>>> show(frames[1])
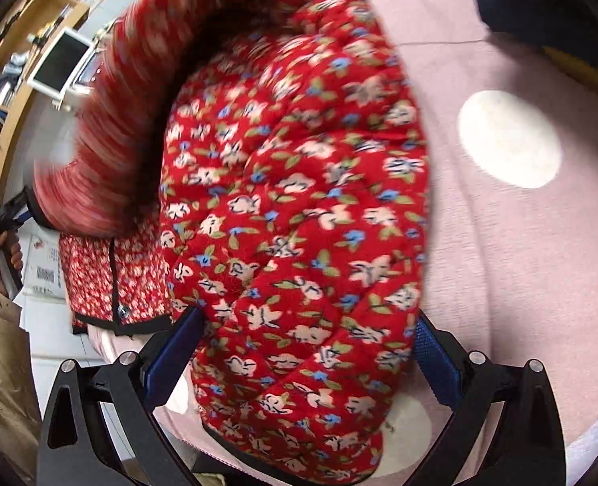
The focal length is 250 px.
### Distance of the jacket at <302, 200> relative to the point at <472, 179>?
7.5 cm.

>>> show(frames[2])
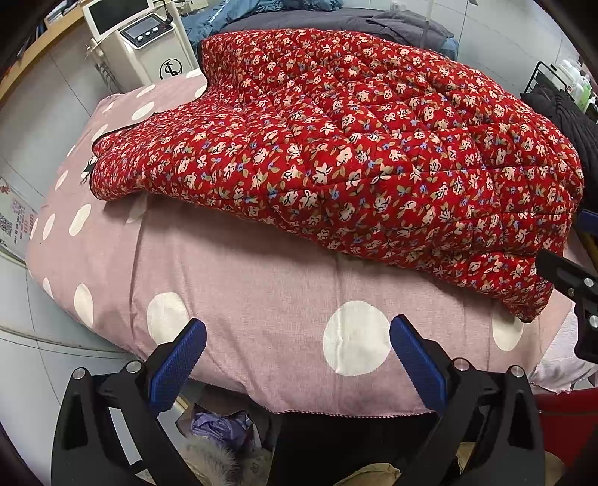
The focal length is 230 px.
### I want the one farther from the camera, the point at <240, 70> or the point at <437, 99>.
The point at <240, 70>.

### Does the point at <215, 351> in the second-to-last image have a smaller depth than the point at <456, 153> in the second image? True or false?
True.

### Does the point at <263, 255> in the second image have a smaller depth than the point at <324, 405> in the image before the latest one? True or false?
False.

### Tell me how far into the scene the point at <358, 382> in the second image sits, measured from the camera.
20.5 cm.

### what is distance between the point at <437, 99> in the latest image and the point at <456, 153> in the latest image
6.5 cm.

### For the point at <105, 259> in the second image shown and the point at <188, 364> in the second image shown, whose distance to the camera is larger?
The point at <105, 259> in the second image shown.

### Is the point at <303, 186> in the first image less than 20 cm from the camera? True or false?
True.

